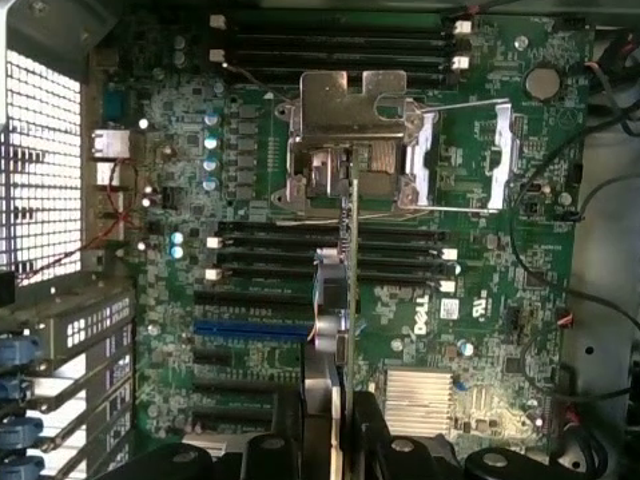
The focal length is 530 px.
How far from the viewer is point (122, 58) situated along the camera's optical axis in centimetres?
33.8

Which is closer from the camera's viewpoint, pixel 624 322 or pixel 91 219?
pixel 91 219

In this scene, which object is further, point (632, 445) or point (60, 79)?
point (632, 445)

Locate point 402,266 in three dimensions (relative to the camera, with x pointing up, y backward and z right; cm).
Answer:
(-1.7, -34.0, 5.3)

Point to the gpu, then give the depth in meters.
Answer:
(344, 328), 0.152 meters

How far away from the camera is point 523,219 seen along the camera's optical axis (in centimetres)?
34.1

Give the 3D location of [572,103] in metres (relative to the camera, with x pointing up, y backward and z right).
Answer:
(0.083, -0.335, 0.155)

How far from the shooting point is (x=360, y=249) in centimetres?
34.0

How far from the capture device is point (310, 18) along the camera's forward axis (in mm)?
334

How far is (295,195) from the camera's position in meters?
0.336

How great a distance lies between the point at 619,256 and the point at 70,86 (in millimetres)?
357

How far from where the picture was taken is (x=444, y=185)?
340 mm

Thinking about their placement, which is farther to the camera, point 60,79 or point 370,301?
point 370,301

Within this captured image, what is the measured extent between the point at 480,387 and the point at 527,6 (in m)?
0.236

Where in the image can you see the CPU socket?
[346,141]

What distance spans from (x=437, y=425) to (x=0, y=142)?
0.297 metres

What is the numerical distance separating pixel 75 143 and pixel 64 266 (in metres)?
0.071

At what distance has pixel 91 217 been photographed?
31.9cm

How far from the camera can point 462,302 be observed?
34.5 centimetres
